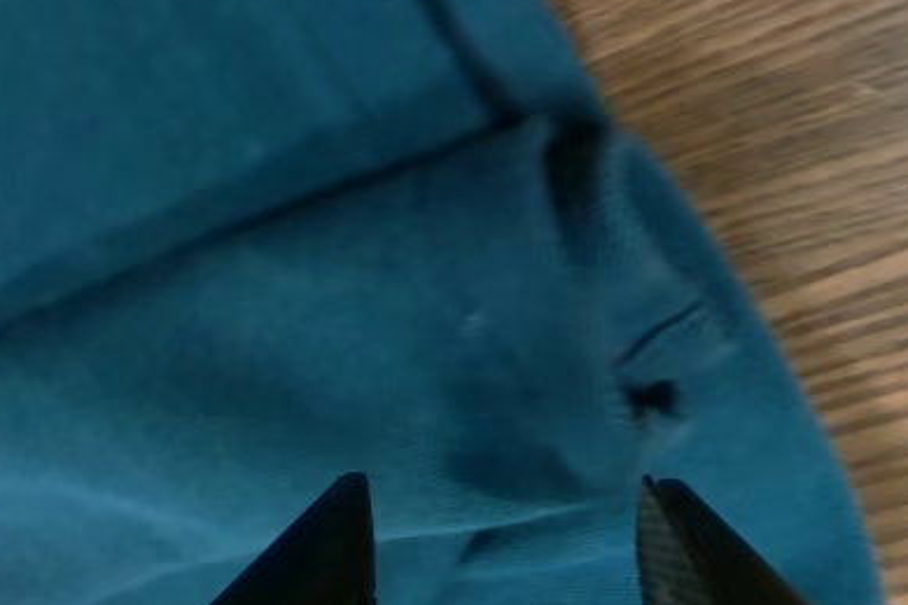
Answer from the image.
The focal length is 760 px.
Depth-wise, along the approach, the blue cloth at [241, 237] lies in front of the fingers by two inches.
With respect to the fingers, the blue cloth is located on the left.
For the jaws to point directly at the blue cloth, the camera frame direction is up.
